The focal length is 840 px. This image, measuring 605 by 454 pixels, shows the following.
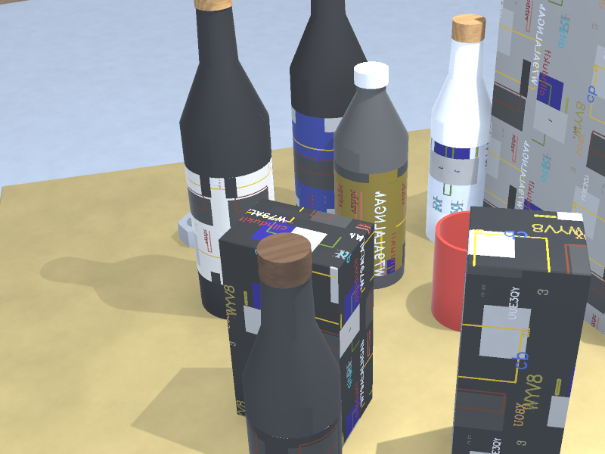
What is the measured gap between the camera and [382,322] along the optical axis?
770 mm

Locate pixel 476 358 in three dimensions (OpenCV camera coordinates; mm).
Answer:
(109, 83, 531)

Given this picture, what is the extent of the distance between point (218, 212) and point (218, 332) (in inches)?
4.67

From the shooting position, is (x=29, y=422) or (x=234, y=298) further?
(x=29, y=422)

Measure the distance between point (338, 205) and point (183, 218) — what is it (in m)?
0.196

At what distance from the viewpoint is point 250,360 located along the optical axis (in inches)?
19.67

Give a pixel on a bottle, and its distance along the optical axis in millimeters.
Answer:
(460, 127), 795 millimeters

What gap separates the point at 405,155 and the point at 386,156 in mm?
26

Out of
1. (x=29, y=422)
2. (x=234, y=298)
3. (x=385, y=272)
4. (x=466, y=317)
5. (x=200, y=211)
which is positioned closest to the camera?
(x=466, y=317)

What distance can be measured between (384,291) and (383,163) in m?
0.136

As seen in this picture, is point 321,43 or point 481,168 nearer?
point 321,43

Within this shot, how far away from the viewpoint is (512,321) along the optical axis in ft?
1.675

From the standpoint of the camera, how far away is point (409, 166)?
1021 mm

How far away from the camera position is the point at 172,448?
0.650 meters

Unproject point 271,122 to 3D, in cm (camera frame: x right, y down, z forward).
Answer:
(-10.0, -33.2, 269.4)

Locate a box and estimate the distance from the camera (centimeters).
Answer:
(519, 330), 51.3 centimeters

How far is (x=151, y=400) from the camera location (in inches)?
27.37

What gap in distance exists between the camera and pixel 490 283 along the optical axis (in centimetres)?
49.9

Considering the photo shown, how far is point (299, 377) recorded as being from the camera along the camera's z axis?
0.483 metres
